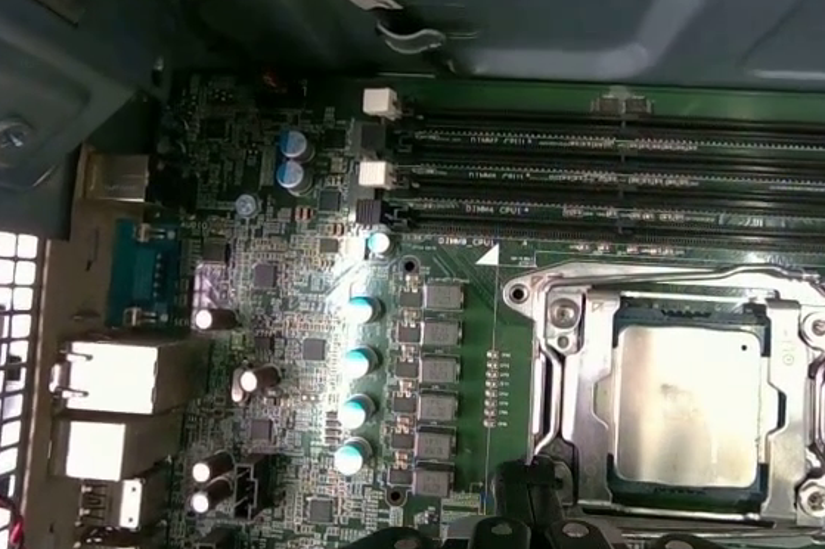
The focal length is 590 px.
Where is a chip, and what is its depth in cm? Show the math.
Pixel: (443, 295)
Opposite edges: (425, 297), (462, 297)
Span in the image = 462 - 425 = 37 px
Real span ~ 1.0 cm
Depth = focal length * real span / span in the image = 590 * 1.0 / 37 = 15.9 cm
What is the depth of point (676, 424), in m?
0.157
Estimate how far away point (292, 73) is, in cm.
17.6
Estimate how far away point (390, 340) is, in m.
0.171
